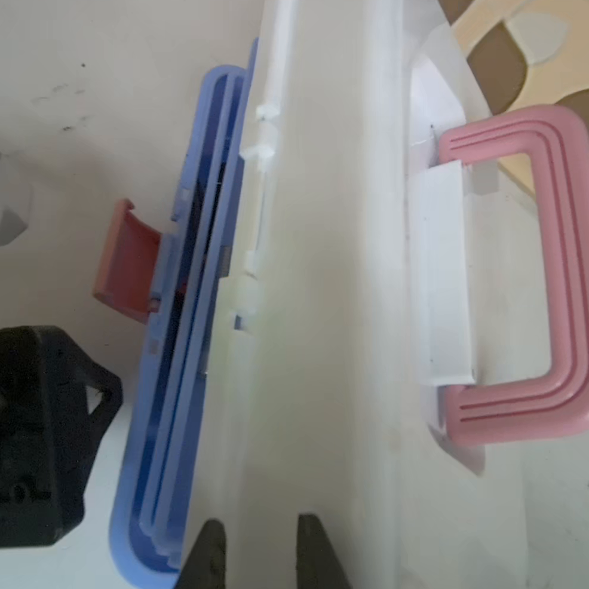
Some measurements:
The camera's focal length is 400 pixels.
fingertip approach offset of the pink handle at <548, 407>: 3.4 centimetres
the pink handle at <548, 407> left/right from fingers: 8.8 centimetres to the right
